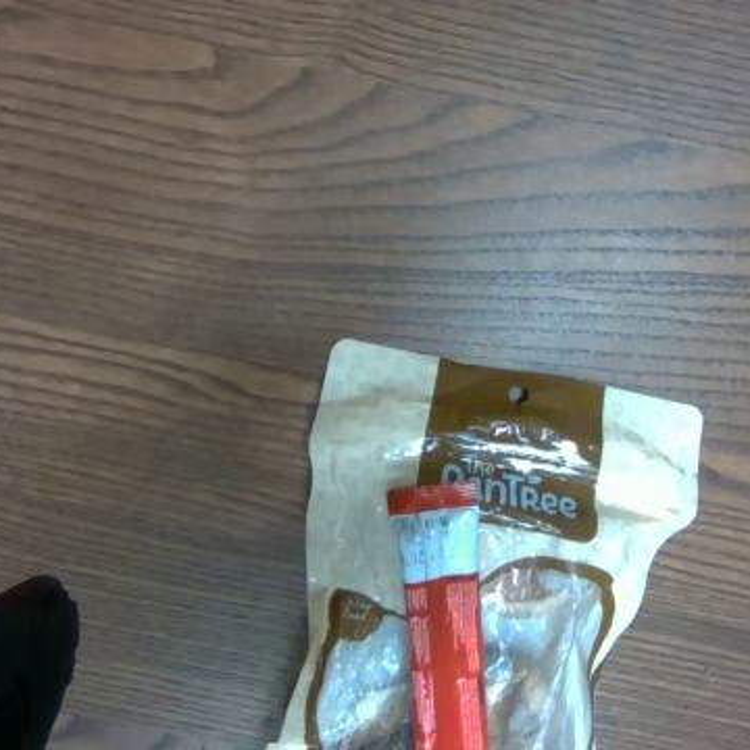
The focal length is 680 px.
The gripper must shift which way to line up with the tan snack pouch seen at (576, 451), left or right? Right
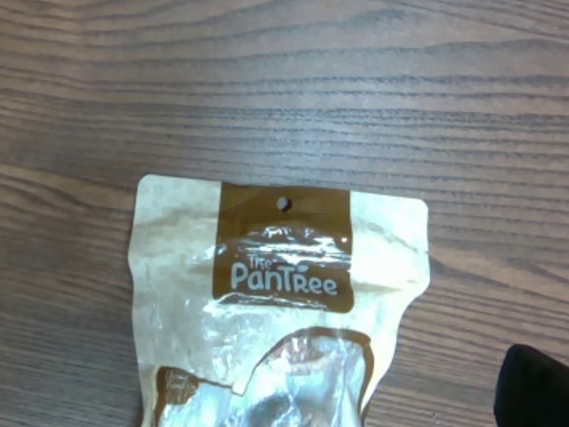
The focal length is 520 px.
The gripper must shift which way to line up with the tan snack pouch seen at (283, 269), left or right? Right
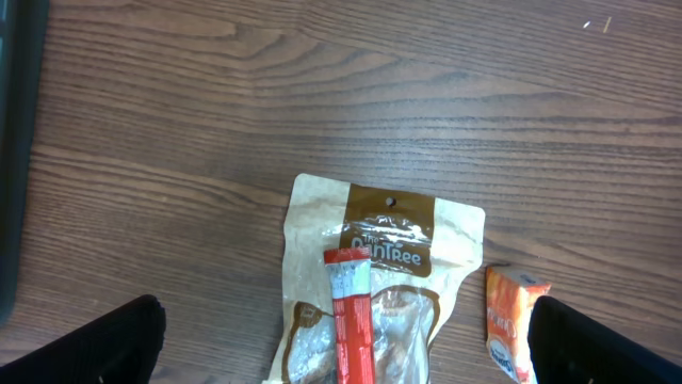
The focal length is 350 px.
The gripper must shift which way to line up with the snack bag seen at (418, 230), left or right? Right
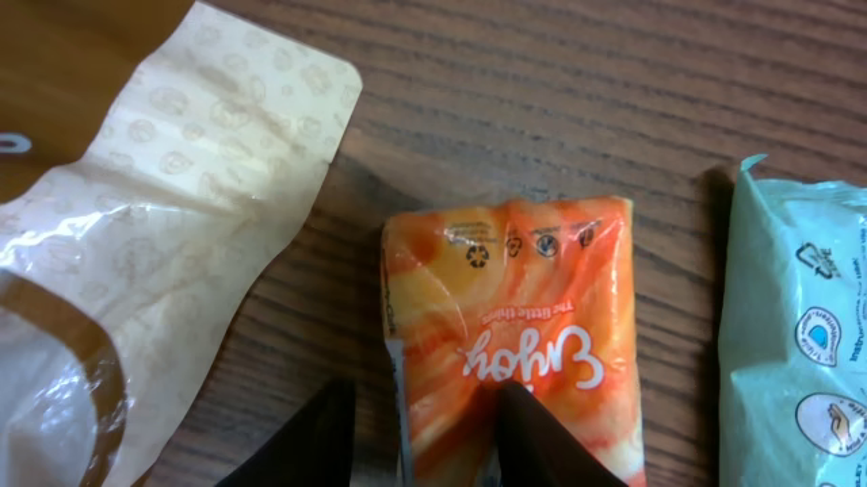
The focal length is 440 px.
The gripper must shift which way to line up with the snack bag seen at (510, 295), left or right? Right
